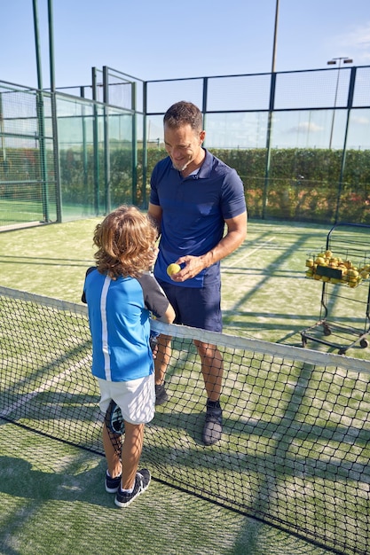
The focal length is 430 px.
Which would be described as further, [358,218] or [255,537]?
[358,218]

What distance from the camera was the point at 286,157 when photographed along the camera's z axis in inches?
533

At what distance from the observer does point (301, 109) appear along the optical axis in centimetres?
1259

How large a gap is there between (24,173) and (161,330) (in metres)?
9.59

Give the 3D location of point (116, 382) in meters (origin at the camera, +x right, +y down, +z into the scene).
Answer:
(-0.32, 0.50, 2.02)

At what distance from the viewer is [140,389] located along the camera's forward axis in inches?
81.5

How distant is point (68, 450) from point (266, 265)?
18.8 ft

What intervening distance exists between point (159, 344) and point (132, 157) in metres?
12.3

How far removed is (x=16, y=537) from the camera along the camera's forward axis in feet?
6.52

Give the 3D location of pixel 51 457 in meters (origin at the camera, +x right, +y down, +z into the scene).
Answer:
(-0.81, 1.08, 2.57)

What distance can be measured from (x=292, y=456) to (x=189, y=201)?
1.70m

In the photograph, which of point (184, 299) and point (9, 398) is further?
point (9, 398)

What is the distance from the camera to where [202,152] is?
2629mm

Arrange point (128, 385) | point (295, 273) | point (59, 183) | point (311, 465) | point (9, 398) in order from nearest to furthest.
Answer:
point (128, 385)
point (311, 465)
point (9, 398)
point (295, 273)
point (59, 183)

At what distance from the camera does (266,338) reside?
14.7 feet

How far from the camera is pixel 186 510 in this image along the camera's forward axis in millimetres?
2188

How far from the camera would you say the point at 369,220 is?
1220 centimetres

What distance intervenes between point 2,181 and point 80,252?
3.26 m

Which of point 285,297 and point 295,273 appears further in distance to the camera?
point 295,273

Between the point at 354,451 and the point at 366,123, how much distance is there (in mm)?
11504

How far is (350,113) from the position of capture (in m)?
11.9

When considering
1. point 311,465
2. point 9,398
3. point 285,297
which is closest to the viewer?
point 311,465

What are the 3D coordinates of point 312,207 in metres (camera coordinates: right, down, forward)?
(3.91, -2.16, 13.04)
